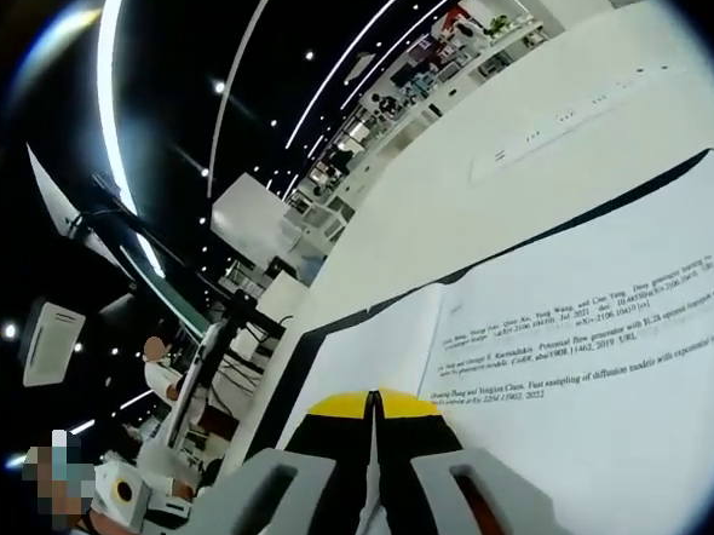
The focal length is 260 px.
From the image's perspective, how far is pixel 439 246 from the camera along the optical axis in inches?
8.22

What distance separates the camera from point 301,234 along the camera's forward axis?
376.0 centimetres

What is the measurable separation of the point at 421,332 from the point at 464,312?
0.03 metres

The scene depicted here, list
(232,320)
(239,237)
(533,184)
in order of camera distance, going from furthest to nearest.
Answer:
(239,237) > (232,320) > (533,184)

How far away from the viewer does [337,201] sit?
3106 millimetres

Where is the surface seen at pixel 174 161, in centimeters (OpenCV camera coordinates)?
(-254.2, -150.0, 266.8)

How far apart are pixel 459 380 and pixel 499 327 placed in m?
0.03

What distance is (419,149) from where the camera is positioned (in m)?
0.59

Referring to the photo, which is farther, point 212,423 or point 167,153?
point 167,153

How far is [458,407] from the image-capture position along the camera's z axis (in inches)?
3.62

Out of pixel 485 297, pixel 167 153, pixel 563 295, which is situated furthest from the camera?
pixel 167 153

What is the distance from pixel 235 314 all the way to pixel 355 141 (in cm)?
543.0

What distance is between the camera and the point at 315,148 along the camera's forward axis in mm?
5190

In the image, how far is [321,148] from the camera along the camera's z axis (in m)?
5.24

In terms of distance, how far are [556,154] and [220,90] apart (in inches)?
126.33

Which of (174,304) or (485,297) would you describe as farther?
(174,304)

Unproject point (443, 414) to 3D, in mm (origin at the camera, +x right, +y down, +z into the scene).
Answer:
(38, 66, 96)

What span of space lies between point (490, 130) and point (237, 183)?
5.03m

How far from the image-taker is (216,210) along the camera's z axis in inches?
158.44

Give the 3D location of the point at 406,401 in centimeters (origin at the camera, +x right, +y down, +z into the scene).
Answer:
(2.0, 5.5, 9.4)

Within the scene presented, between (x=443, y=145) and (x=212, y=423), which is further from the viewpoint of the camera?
(x=212, y=423)

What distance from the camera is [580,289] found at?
2.78 inches

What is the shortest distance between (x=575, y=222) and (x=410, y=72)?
568.7 cm
